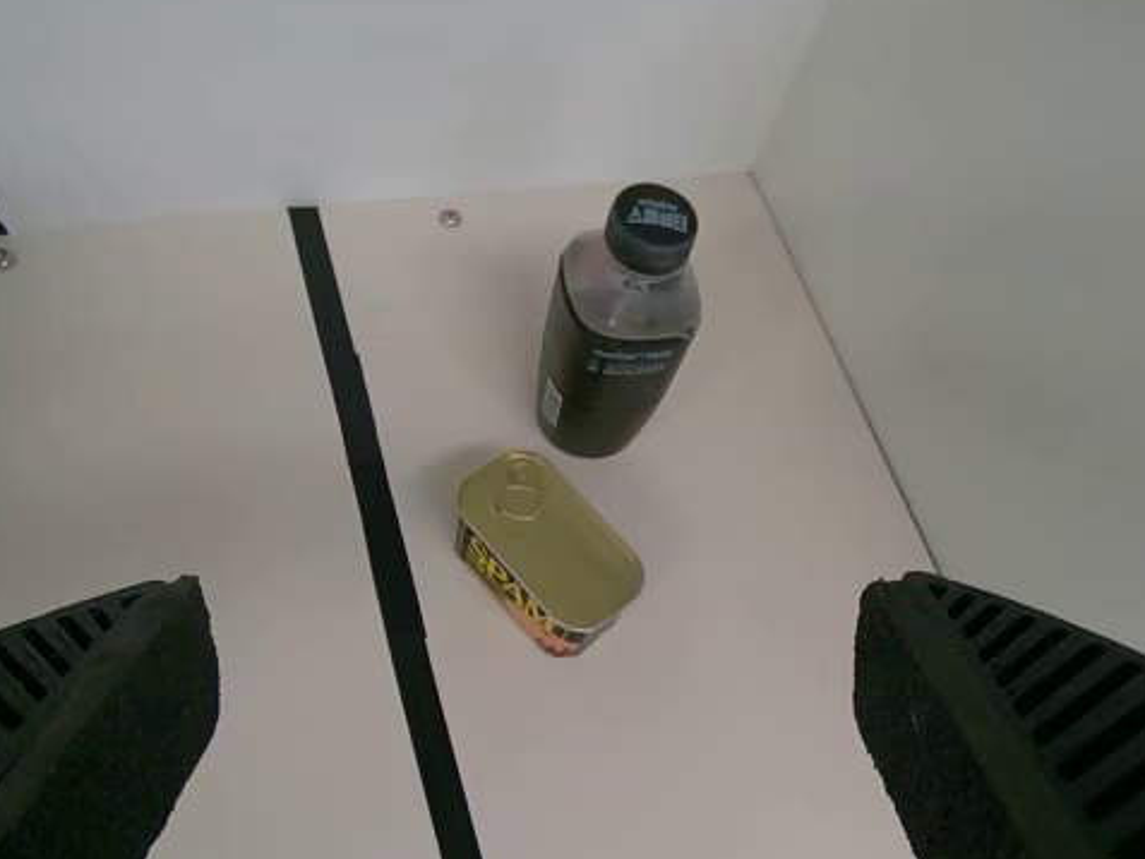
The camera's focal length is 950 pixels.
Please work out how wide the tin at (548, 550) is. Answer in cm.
6.5cm.
